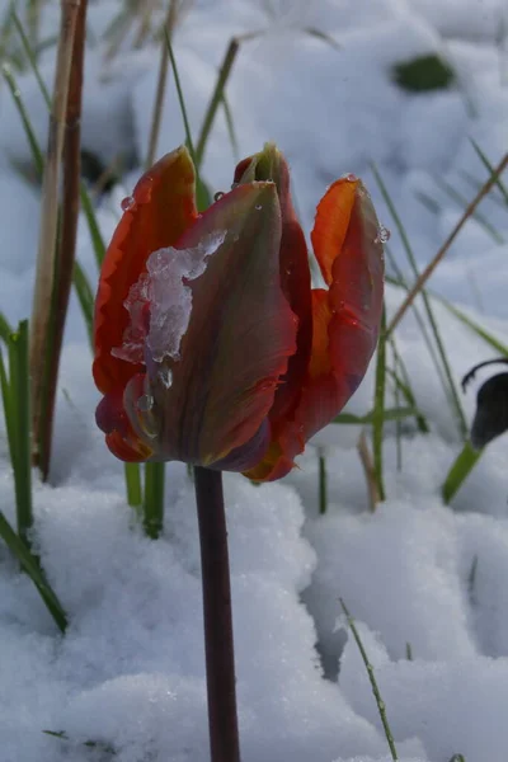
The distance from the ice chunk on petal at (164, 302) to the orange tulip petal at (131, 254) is 16 millimeters.
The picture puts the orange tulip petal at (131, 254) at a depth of 236 millimeters.
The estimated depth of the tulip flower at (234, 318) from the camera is 222 millimeters.
